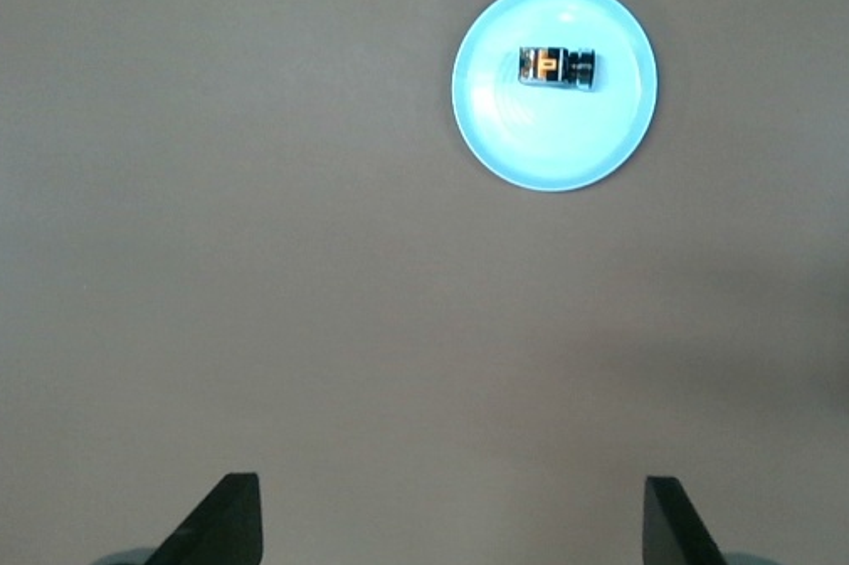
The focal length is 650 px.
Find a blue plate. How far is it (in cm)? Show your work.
Pixel: (548, 140)
Opposite edges: (453, 86), (656, 86)
Span in the image = 656 - 453 = 203 px
Real span ≈ 18.5 cm
Depth = focal length · real span / span in the image = 650 · 18.5 / 203 = 59.2 cm
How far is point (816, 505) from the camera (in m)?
0.640
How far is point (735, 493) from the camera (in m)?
0.648
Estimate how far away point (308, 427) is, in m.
0.694
